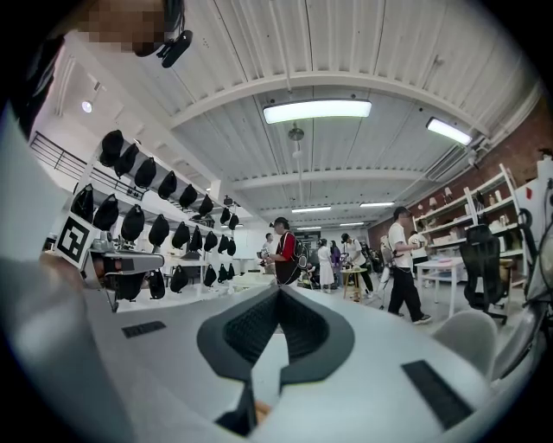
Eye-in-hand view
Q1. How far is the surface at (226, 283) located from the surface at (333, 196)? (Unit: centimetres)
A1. Approximately 364.3 centimetres.

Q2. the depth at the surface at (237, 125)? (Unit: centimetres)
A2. Approximately 159.2 centimetres.

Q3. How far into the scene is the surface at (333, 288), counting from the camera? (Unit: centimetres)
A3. Approximately 340.6 centimetres.

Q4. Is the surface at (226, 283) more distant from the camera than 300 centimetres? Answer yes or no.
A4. No.

